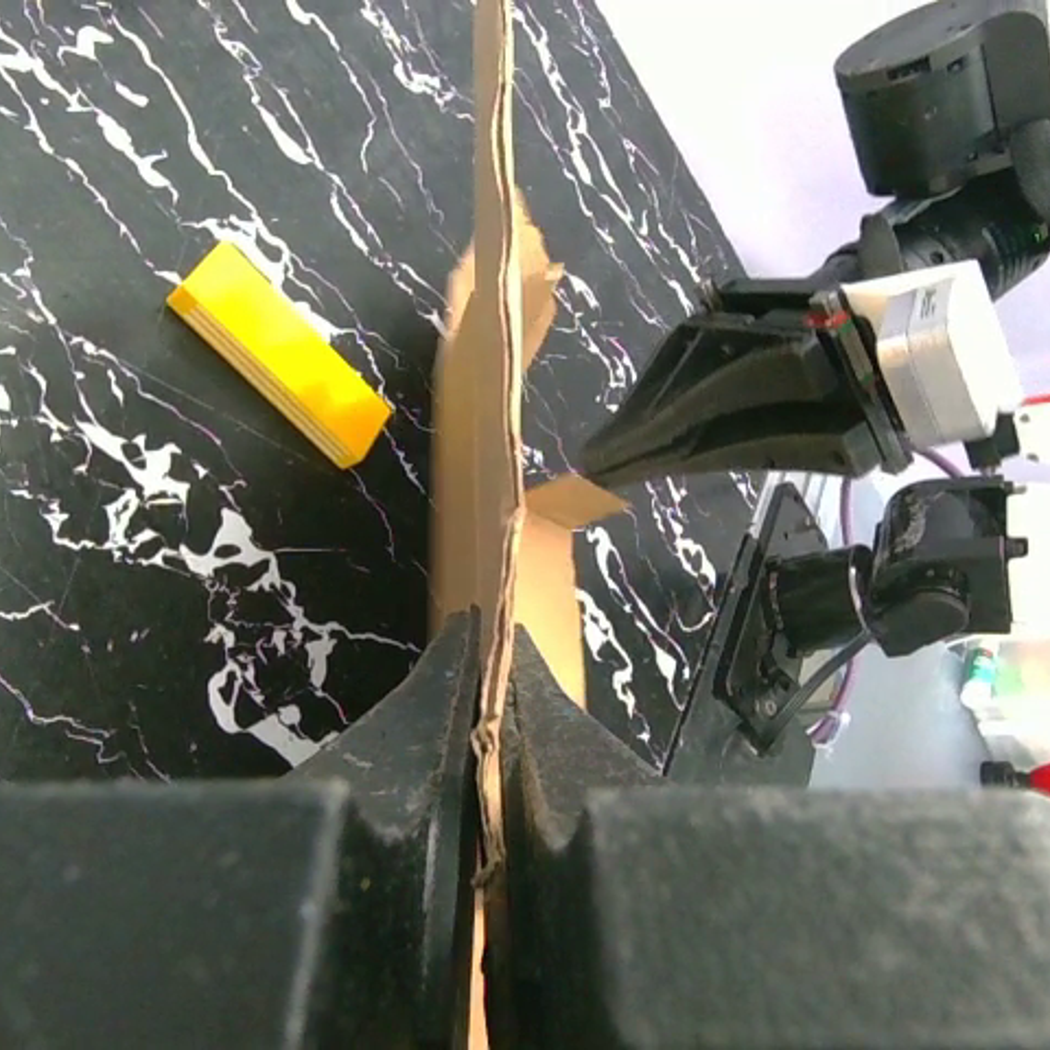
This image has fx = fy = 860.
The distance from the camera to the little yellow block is 29.4 centimetres.
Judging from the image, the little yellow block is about 8.7 centimetres long.
